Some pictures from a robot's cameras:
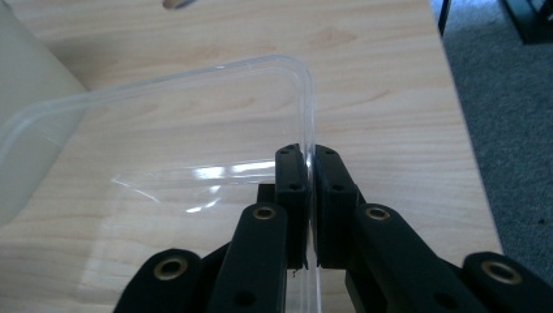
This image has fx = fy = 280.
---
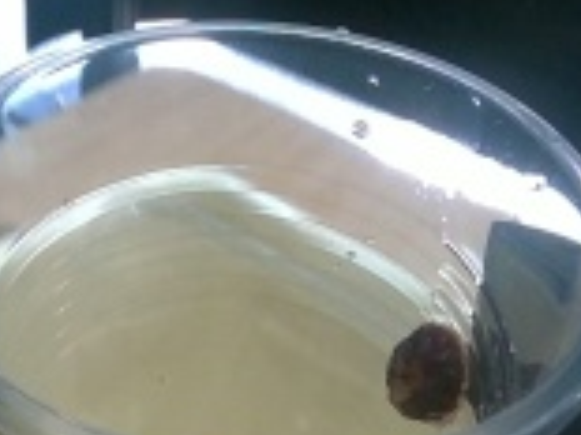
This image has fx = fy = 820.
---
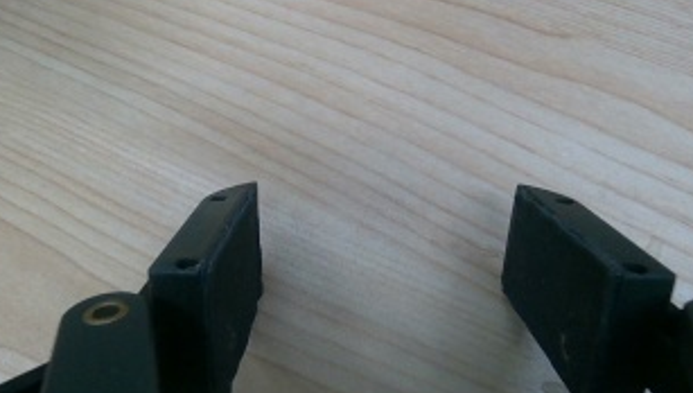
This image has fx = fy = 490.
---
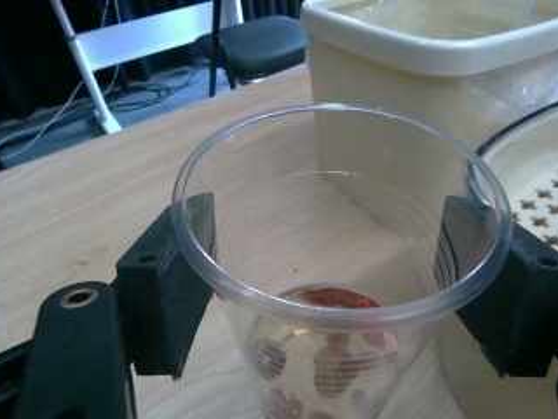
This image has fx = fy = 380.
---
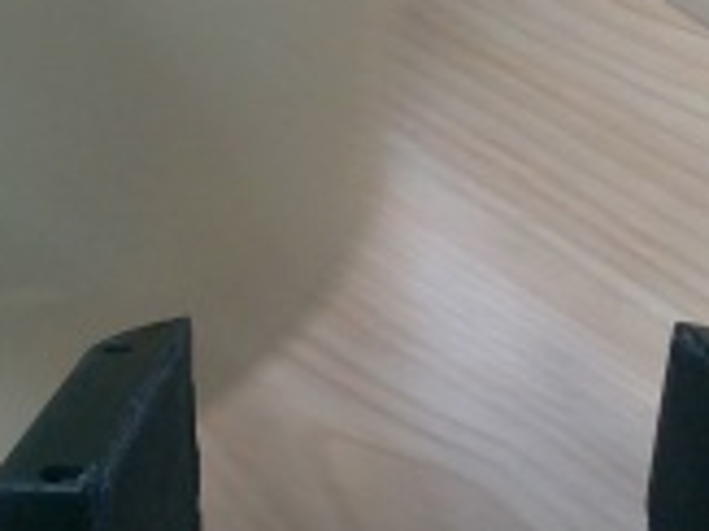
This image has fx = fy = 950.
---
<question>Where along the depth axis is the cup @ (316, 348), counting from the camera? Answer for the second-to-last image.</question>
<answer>70 mm</answer>
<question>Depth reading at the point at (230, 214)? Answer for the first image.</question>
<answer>175 mm</answer>
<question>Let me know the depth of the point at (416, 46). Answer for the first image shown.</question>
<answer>216 mm</answer>
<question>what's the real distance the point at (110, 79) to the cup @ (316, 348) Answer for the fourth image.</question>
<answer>2262 mm</answer>
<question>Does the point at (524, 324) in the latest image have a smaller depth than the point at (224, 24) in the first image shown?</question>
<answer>yes</answer>
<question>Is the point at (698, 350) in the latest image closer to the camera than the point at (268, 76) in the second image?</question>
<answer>yes</answer>
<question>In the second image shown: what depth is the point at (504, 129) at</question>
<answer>104 mm</answer>
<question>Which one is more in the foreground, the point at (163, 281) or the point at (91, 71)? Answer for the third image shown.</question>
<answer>the point at (163, 281)</answer>
